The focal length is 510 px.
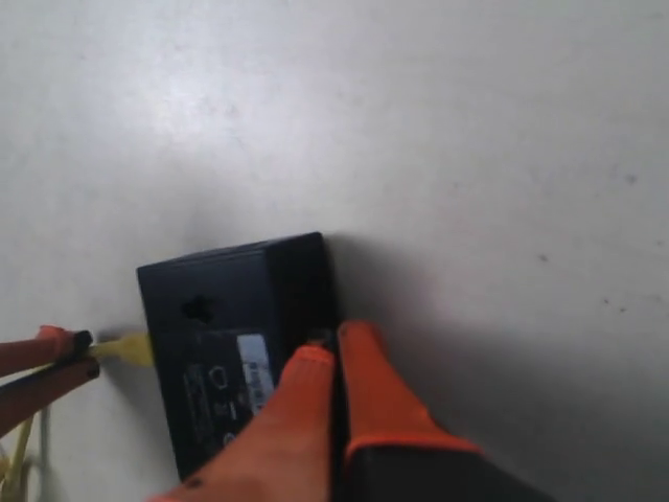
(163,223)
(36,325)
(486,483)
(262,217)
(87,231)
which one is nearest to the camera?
(486,483)

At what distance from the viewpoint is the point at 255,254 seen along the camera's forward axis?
128mm

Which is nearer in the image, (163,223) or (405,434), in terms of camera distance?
(405,434)

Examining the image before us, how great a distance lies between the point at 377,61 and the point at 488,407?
0.316 ft

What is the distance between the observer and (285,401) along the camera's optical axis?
0.279 feet

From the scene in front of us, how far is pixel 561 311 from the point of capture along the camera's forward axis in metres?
0.123

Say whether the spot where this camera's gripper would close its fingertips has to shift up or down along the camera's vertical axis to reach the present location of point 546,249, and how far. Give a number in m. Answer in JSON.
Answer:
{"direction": "up", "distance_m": 0.029}

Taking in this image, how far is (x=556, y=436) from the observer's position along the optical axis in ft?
0.417

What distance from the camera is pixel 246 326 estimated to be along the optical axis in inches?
5.22

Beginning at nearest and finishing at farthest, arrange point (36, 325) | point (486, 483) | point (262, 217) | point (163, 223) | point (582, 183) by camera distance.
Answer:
point (486, 483), point (582, 183), point (262, 217), point (163, 223), point (36, 325)

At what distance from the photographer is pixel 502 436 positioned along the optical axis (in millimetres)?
134

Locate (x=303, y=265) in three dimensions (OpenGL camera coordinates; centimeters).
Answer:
(-0.8, -1.0, -14.0)

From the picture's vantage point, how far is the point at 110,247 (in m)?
0.208

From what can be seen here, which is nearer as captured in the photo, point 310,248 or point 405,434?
point 405,434

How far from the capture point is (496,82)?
0.124m

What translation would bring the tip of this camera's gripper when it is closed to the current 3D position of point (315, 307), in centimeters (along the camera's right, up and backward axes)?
(-0.6, 1.2, -2.0)

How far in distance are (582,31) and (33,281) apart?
0.238m

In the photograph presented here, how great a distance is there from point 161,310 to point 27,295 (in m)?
0.129

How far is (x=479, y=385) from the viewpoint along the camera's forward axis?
0.136 m

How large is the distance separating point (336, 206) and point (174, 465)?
0.413 ft

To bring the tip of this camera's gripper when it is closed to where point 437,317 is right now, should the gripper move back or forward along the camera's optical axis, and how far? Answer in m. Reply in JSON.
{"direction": "forward", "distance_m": 0.020}

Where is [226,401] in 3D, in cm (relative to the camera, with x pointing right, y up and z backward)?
(-2.9, -4.7, -14.0)

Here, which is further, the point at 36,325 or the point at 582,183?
the point at 36,325

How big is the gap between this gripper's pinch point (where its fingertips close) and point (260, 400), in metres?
0.026

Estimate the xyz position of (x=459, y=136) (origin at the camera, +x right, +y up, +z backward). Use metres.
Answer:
(0.032, 0.023, -0.131)

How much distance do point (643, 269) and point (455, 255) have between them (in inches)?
1.64
